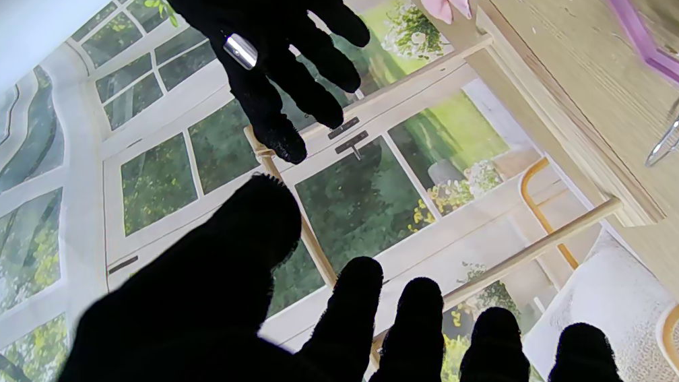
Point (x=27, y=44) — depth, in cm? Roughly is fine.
110 centimetres
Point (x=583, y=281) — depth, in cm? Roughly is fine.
56 centimetres
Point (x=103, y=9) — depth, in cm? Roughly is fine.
111 centimetres
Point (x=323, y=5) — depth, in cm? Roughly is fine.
26 centimetres
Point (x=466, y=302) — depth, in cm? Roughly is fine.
59 centimetres
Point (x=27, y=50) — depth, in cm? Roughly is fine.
111 centimetres
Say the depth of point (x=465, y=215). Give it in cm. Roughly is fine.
64 centimetres
